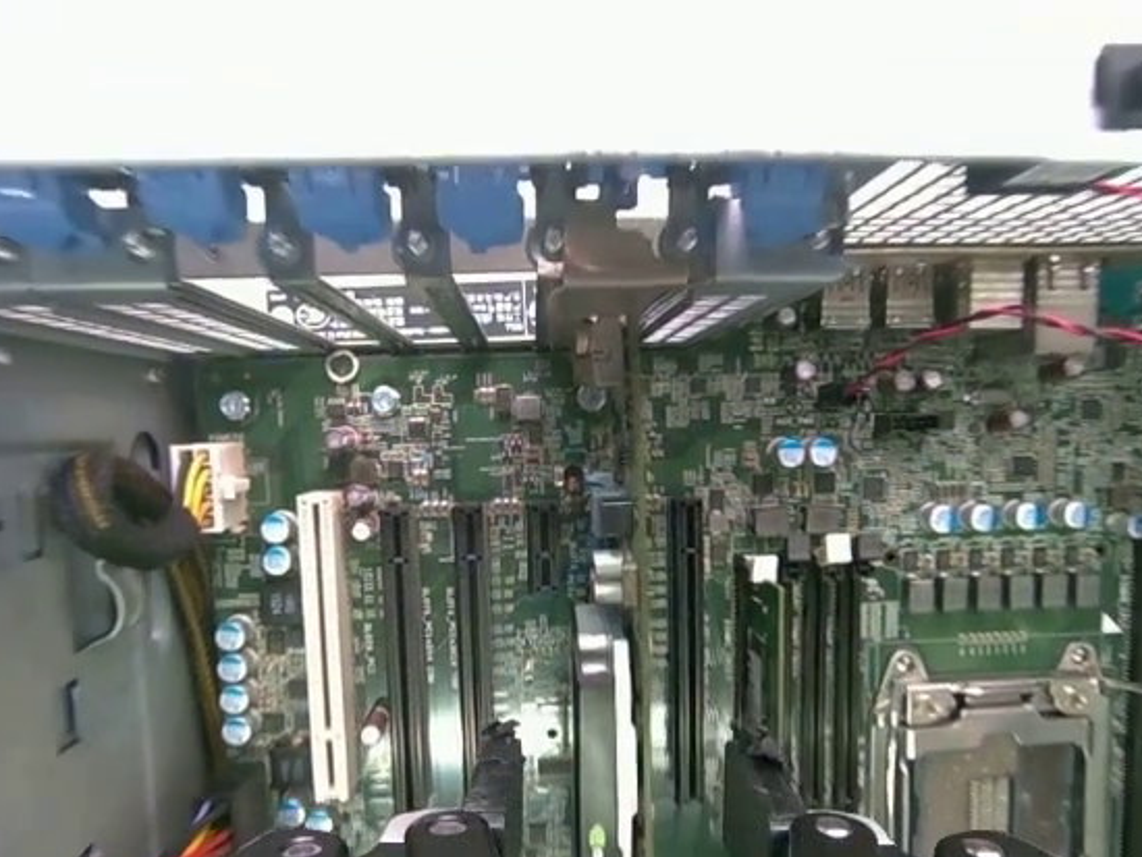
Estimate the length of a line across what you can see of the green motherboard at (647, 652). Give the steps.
True size ≈ 26.7 cm
Opposite edges: (248, 688), (1133, 610)
Size in pixels = √((1133 − 248)² + (688 − 610)²) = 888 px
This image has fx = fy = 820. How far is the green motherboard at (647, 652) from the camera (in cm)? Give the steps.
Distance from the camera = focal length × true size ÷ size in pixels = 820 × 26.7 ÷ 888 = 24.7 cm
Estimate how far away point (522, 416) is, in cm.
23.1
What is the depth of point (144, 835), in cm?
20.4
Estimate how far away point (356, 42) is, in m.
0.08
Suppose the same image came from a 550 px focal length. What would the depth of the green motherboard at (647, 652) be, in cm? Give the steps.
Distance from the camera = focal length × true size ÷ size in pixels = 550 × 26.7 ÷ 888 = 16.5 cm
